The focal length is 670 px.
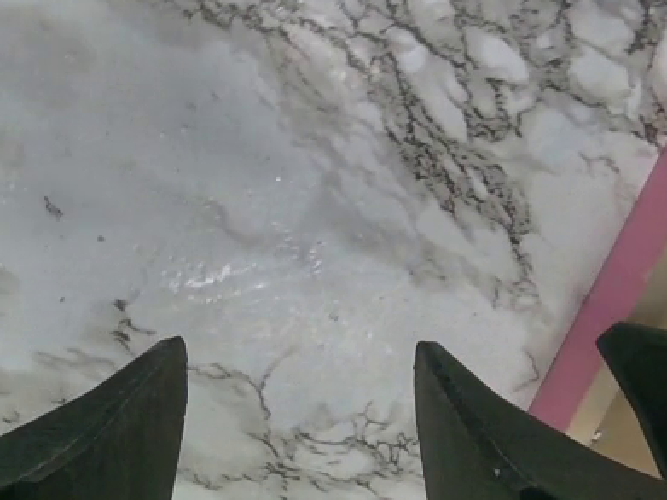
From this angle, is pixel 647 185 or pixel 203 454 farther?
pixel 647 185

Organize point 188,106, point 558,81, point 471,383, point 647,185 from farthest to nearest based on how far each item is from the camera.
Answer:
1. point 647,185
2. point 558,81
3. point 188,106
4. point 471,383

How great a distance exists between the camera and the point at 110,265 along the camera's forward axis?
0.185m

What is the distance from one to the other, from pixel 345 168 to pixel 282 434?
9.3 centimetres

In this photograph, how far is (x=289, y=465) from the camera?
0.760 ft

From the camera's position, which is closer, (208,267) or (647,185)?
(208,267)

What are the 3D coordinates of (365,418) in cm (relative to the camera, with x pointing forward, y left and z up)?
(23.6, -1.2, -6.0)

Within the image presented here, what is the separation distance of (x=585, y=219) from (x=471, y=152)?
56 mm

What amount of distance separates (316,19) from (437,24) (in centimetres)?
3.7

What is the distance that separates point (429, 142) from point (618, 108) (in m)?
0.071

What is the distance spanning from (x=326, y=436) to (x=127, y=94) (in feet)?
0.431

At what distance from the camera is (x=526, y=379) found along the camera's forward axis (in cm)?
25.6

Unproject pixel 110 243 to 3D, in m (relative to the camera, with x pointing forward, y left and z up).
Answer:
(0.183, 0.061, 0.002)

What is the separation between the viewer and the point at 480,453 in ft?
0.277

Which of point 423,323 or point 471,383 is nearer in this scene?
point 471,383

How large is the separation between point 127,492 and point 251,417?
0.119m

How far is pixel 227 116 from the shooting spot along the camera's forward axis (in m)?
0.182

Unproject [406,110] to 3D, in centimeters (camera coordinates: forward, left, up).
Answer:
(19.9, -2.2, 4.1)

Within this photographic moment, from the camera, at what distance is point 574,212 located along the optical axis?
0.234 m

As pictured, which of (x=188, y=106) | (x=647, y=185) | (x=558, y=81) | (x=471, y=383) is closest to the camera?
(x=471, y=383)

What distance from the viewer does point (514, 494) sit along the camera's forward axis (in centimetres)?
6.9

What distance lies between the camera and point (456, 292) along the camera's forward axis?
0.752 feet

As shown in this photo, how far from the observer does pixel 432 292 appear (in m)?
0.226
